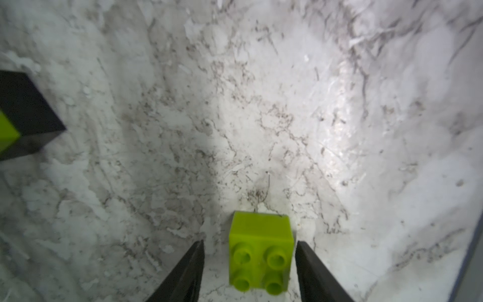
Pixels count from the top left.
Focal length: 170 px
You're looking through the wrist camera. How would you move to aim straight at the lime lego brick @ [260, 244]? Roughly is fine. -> Right: 7 mm; up: 14 mm.
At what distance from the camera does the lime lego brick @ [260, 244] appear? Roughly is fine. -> 82 mm.
